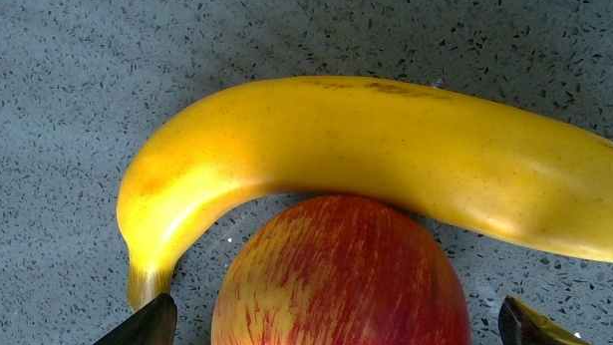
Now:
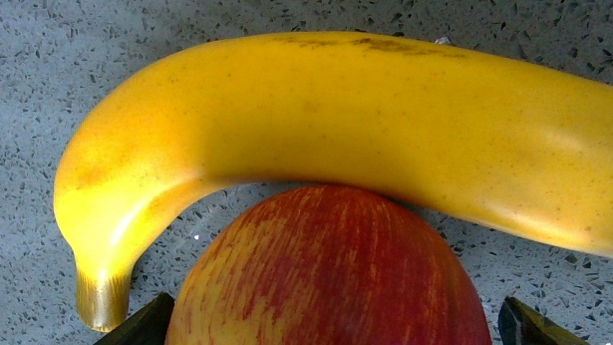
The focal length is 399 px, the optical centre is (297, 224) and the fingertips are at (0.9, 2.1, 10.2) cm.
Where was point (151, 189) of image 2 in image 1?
[201, 196]
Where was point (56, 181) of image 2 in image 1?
[121, 189]
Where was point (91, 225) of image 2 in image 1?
[147, 225]
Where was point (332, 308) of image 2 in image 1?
[345, 279]
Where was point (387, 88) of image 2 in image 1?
[390, 121]
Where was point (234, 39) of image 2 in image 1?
[272, 80]
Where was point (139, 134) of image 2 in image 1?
[194, 152]
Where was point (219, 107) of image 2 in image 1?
[260, 133]
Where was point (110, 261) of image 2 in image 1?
[159, 257]
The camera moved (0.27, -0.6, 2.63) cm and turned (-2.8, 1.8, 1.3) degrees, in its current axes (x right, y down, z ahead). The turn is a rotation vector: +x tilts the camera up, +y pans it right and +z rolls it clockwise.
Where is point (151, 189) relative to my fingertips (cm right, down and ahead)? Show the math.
Same point in image 1: (201, 196)
Lens distortion: small
With the camera's turn undone = (201, 196) rotated by (2.8, -1.8, -1.3) degrees = (186, 178)
Disparity in x = 186 − 151 = 35 px
Pixels from centre = 186 − 297 = -111 px
Depth = (focal length × move right − pixels from centre × move ahead) / disparity = (399 × 0.27 − (-111) × 2.63) / 35 = (107.73 − (-291.93)) / 35 = 399.66 / 35 = 11.4 cm
Right of the camera = (x − centre x) × depth / focal length = (151 − 297) × 11.4 / 399 = -4.2 cm
Down from the camera = (y − centre y) × depth / focal length = (189 − 224) × 11.4 / 399 = -1.0 cm
From the fingertips = (right, down, depth) − fingertips = (-4.2, -1.0, 11.4) − (0.9, 2.1, 10.2) = (-5.1, -3.1, 1.2) cm
Between the fingers? no
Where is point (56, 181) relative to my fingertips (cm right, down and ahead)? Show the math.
Same point in image 1: (121, 189)
Lens distortion: small
With the camera's turn undone = (121, 189) rotated by (2.8, -1.8, -1.3) degrees = (104, 173)
Disparity in x = 104 − 56 = 48 px
Pixels from centre = 104 − 297 = -193 px
Depth = (focal length × move right − pixels from centre × move ahead) / disparity = (399 × 0.27 − (-193) × 2.63) / 48 = (107.73 − (-507.59)) / 48 = 615.32 / 48 = 12.8 cm
Right of the camera = (x − centre x) × depth / focal length = (56 − 297) × 12.8 / 399 = -7.7 cm
Down from the camera = (y − centre y) × depth / focal length = (181 − 224) × 12.8 / 399 = -1.4 cm
From the fingertips = (right, down, depth) − fingertips = (-7.7, -1.4, 12.8) − (0.9, 2.1, 10.2) = (-8.6, -3.5, 2.6) cm
Between the fingers? no
